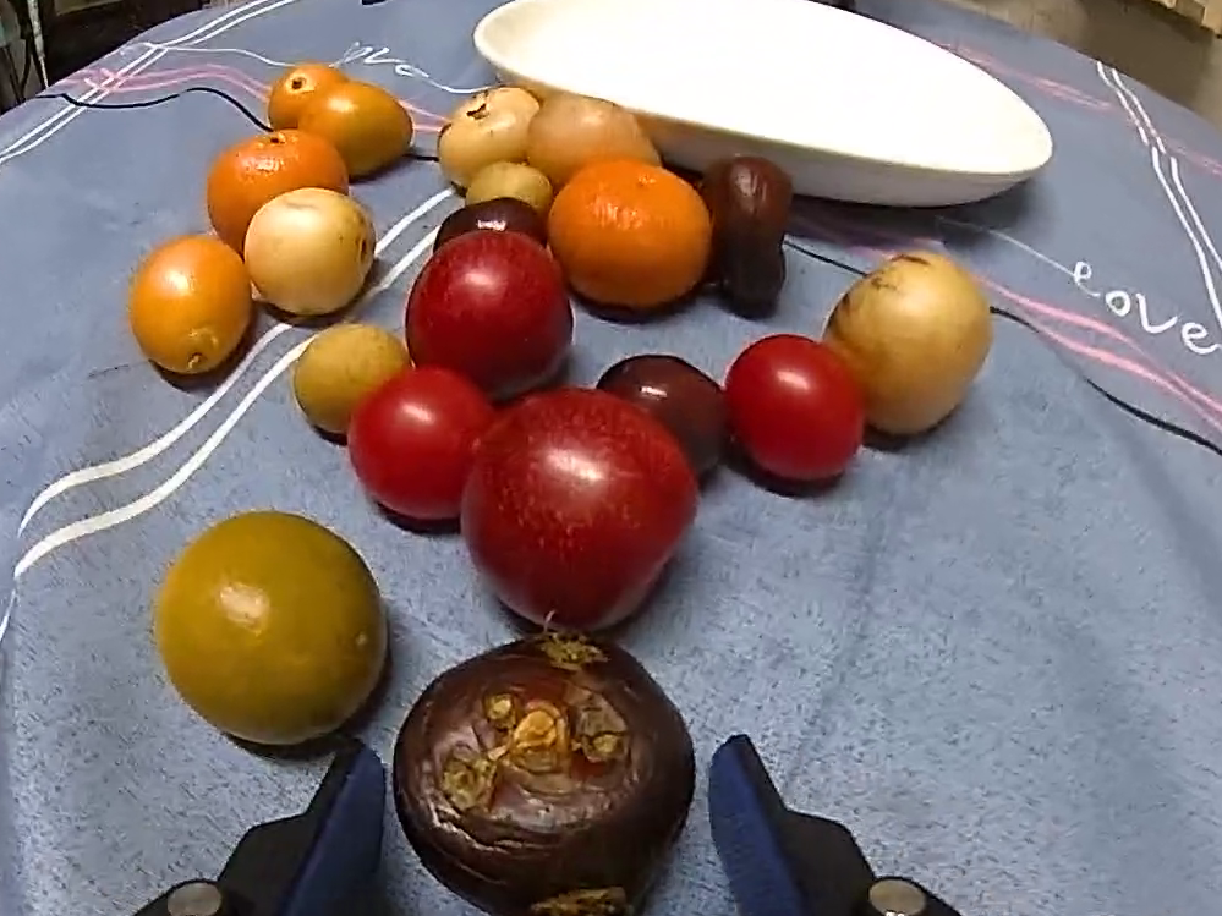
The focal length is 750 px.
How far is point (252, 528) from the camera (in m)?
0.12
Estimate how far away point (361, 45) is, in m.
0.35
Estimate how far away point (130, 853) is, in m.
0.10
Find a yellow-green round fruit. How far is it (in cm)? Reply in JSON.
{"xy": [272, 626], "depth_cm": 10.8}
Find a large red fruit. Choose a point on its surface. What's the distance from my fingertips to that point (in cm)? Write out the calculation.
Where the fingertips would meet: pixel (555, 770), depth ~ 12.9 cm
Large red fruit: pixel (577, 521), depth ~ 11.7 cm
Ahead = object depth - fingertip depth = 11.7 - 12.9 = -1.2 cm
Right of the fingertips ~ 0.3 cm
Down from the fingertips ~ -4.3 cm
Distance = sqrt(ahead**2 + right**2 + down**2) = sqrt((-1.2)**2 + 0.3**2 + (-4.3)**2) = 4.5 cm
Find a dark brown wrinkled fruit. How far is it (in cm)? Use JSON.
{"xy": [546, 789], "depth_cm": 9.9}
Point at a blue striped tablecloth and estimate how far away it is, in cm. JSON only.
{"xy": [1051, 621], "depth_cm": 13.5}
